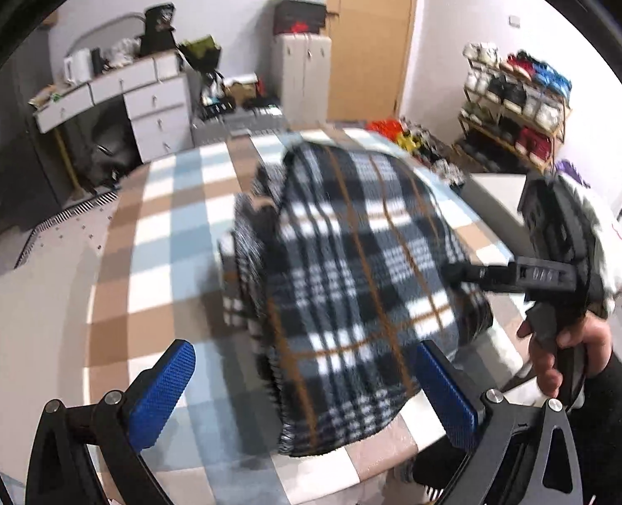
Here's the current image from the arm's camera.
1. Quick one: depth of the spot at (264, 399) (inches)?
7.6 inches
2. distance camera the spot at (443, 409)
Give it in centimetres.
7.1 centimetres
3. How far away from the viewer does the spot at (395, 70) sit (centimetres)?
182.3 centimetres
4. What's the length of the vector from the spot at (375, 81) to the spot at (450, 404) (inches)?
96.8 inches
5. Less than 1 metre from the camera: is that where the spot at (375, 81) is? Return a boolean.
false
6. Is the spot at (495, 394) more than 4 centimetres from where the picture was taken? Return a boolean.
true
